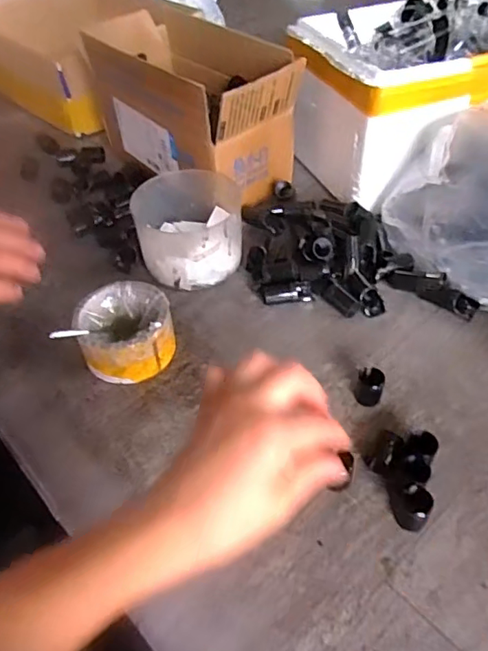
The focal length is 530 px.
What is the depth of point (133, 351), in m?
0.466
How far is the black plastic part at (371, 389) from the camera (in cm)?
45.3
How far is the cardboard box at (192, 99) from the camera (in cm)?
65.4
